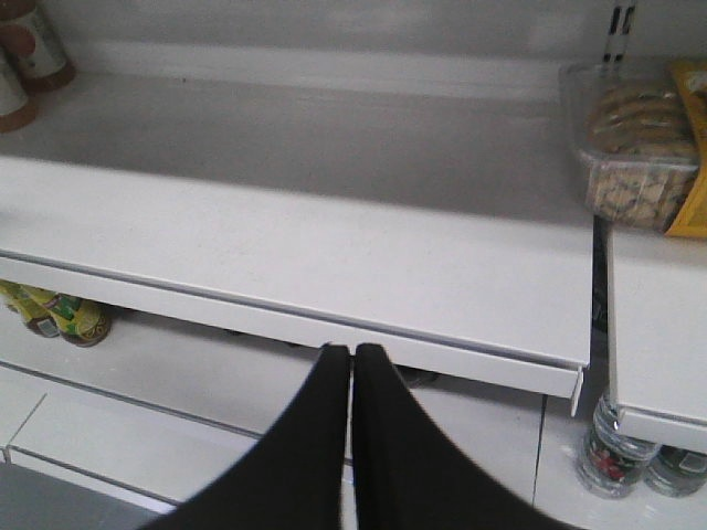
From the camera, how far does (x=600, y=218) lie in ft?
1.622

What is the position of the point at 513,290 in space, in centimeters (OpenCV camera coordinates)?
(12.4, 3.5, 43.2)

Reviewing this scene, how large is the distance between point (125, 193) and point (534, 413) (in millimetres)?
541

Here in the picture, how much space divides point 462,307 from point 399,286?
0.178 feet

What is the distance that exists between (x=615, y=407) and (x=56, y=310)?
704mm

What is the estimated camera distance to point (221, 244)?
509 millimetres

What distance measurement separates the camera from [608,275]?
43.7 centimetres

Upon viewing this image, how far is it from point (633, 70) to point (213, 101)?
487mm

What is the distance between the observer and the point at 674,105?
1.427ft

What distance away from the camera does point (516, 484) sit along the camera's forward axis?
0.616 meters

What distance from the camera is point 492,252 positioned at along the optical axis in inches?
18.25

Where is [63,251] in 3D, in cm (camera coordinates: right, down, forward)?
(-28.3, 0.4, 52.7)

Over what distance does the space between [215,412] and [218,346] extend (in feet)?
0.347

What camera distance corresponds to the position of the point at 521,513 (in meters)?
0.061

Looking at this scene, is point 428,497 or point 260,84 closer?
point 428,497

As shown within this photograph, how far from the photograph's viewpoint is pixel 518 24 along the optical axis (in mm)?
569

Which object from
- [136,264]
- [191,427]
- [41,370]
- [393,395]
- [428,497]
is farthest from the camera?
[41,370]

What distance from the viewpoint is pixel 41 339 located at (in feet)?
2.763

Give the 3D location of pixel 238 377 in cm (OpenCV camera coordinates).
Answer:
(-16.5, 18.1, 75.8)

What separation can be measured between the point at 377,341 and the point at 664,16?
0.412 m

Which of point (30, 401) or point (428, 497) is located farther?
point (30, 401)

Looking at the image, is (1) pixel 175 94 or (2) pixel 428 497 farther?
(1) pixel 175 94

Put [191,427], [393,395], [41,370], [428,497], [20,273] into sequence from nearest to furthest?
[428,497]
[393,395]
[20,273]
[191,427]
[41,370]
